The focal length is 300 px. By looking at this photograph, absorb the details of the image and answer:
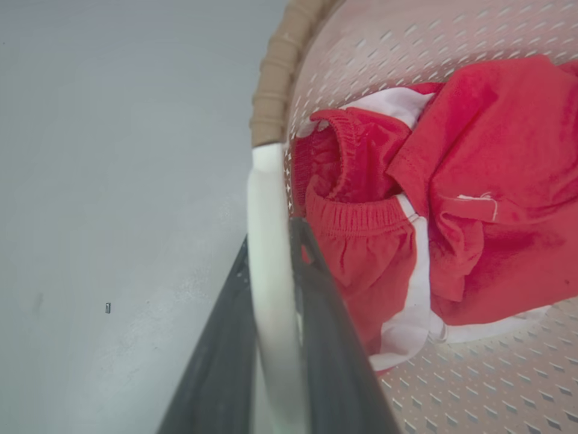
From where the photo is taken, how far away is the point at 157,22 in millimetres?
312

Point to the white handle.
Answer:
(265, 193)

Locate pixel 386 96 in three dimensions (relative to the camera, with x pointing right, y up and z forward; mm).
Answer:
(70, 88, 210)

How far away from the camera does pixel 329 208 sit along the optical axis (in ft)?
0.596

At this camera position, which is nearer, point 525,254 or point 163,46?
point 525,254

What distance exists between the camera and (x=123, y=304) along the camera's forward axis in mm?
302

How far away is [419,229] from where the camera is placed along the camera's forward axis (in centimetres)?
19.0

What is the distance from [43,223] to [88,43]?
203 mm

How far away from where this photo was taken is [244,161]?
1.034 ft

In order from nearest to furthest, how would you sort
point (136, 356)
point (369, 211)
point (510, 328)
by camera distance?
1. point (369, 211)
2. point (510, 328)
3. point (136, 356)

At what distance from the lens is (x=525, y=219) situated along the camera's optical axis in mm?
198

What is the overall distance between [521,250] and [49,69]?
1.570 feet

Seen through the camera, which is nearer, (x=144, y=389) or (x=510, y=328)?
(x=510, y=328)

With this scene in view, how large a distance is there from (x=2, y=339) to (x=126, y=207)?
19.4 cm

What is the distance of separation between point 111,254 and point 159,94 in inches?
7.02

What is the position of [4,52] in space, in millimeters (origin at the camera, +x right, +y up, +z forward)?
(-318, 184, 302)

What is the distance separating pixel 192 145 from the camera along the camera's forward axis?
0.316 m

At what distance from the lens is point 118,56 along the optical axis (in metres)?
0.310
